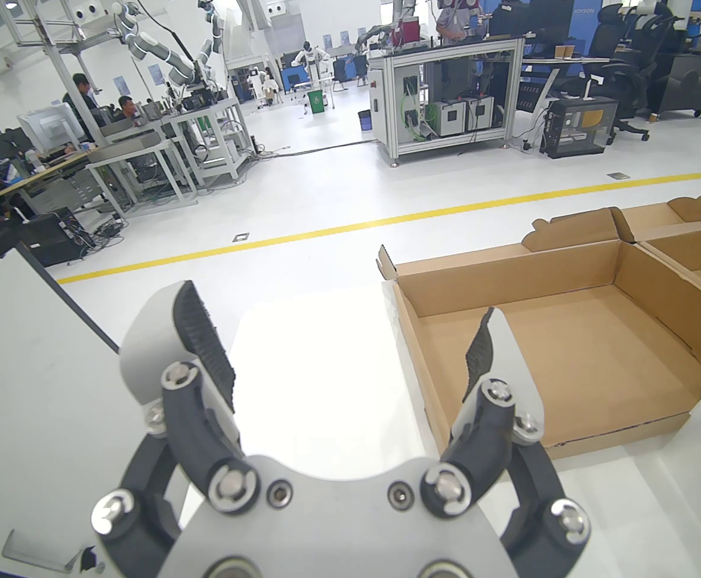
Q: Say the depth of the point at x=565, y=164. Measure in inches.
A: 93.1 inches
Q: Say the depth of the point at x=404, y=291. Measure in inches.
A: 15.5 inches
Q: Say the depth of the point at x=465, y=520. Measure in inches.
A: 2.2 inches
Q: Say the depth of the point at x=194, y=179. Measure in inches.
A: 137.2 inches
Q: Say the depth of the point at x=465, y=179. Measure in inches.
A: 94.6 inches
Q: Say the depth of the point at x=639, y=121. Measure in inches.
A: 120.3 inches
